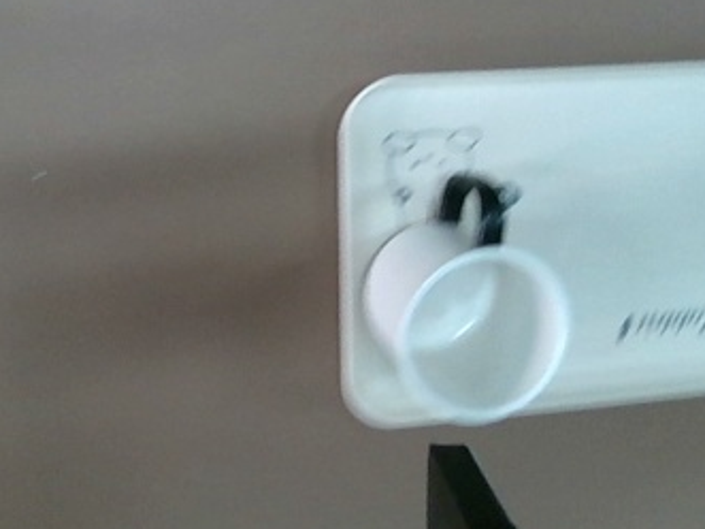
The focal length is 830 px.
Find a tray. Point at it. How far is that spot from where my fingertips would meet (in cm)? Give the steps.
Where the fingertips would meet: pixel (189, 466), depth ≈ 16.4 cm
Tray: pixel (661, 188), depth ≈ 53.0 cm
Forward = object depth − fingertip depth = 53.0 − 16.4 = 36.6 cm
Right of the fingertips ≈ 28.1 cm
Down from the fingertips ≈ -4.0 cm
Distance = √(forward² + right² + down²) = √(36.6² + 28.1² + (-4.0)²) = 46.3 cm
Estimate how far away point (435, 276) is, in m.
0.426
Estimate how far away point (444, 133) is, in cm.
50.4
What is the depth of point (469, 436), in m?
0.539
